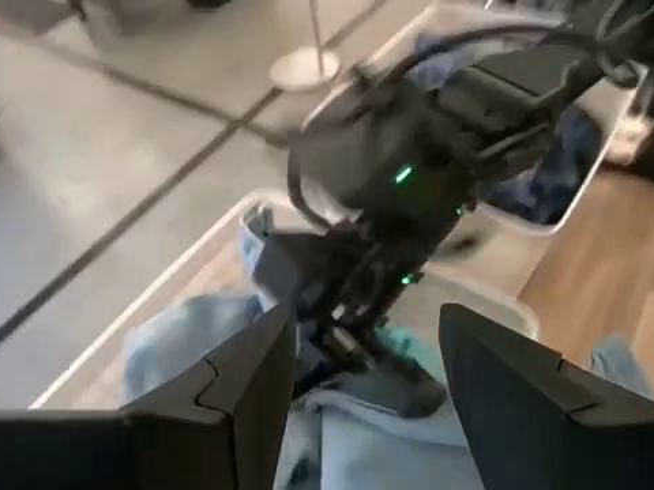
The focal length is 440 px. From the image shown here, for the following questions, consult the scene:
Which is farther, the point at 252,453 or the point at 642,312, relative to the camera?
the point at 642,312

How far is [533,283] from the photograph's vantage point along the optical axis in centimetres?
60.0

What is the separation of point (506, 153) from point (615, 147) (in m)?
0.591

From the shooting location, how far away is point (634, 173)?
701 millimetres

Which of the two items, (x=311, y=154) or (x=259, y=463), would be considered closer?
(x=259, y=463)

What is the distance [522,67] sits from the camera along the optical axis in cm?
29.0

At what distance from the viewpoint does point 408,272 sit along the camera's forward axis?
273 millimetres

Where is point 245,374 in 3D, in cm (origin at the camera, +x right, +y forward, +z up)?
(-1.3, 6.8, -2.0)

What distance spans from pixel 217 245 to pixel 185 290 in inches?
2.19

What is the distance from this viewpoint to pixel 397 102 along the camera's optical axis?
9.10 inches

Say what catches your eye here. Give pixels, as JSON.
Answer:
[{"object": "denim", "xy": [181, 354]}]

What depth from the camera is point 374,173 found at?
22.2 centimetres

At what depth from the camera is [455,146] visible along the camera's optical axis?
24.1 cm

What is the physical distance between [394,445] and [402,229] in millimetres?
149

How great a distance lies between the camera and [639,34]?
309mm

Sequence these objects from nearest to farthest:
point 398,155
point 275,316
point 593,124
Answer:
point 275,316
point 398,155
point 593,124

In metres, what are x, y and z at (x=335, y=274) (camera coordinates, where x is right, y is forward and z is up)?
(0.005, 0.255, -0.017)

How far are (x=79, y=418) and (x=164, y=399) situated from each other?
0.028m
